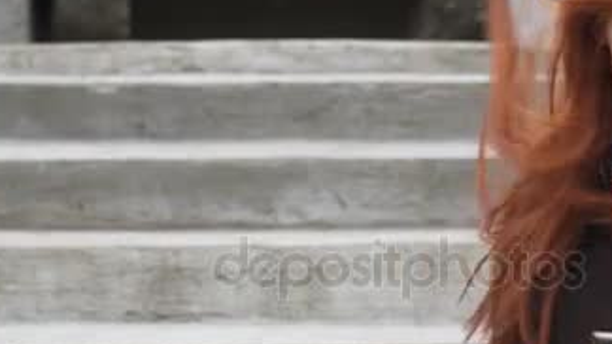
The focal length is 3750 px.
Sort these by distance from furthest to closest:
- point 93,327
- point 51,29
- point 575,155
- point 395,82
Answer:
1. point 51,29
2. point 395,82
3. point 93,327
4. point 575,155

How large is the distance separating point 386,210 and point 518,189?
15.3 feet

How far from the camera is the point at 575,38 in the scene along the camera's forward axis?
3549 millimetres

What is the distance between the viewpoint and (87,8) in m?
12.0

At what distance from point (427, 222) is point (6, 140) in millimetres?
1348

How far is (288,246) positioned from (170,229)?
627 mm

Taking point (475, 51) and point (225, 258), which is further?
point (475, 51)

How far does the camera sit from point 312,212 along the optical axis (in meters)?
8.36

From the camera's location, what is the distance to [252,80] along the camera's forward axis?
30.2 feet

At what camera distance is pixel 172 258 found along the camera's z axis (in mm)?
7682

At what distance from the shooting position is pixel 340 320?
762 centimetres

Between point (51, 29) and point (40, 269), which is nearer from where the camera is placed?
point (40, 269)

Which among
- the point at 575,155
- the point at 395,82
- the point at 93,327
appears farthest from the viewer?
the point at 395,82

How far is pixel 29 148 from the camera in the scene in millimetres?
8855

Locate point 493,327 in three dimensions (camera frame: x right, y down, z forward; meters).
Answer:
(0.18, 0.15, 3.68)

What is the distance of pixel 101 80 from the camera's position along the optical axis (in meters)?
9.28

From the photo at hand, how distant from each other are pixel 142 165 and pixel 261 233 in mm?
338

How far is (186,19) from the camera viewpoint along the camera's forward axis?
1264 centimetres

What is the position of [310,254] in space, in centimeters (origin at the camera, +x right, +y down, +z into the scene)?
(1, 17, 772)

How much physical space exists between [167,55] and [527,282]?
639cm

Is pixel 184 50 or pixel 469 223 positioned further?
pixel 184 50

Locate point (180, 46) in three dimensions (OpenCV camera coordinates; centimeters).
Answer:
(-33, -33, 996)

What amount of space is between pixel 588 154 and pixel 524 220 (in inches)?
4.1
